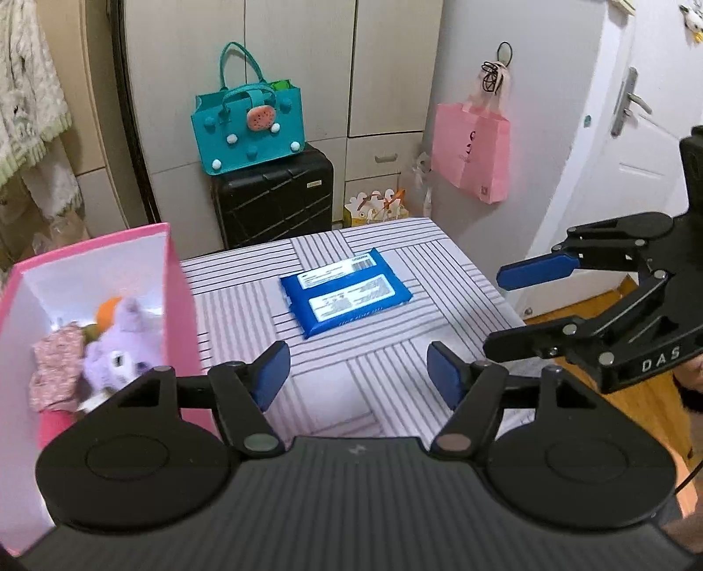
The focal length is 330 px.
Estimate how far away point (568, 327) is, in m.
0.128
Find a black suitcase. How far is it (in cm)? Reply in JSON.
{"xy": [281, 199], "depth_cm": 90.0}
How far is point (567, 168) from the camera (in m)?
0.700
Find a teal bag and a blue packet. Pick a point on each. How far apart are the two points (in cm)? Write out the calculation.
Teal bag: at (252, 124), depth ≈ 74.3 cm
Blue packet: at (330, 296), depth ≈ 35.0 cm
Offset across the image ≈ 46.1 cm
Depth offset = 74.3 - 35.0 = 39.3 cm
Distance = √(offset across the image² + depth offset²) = √(46.1² + 39.3²) = 60.6 cm
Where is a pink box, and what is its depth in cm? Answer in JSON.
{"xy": [154, 274], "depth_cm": 29.5}
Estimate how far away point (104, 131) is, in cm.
79.1
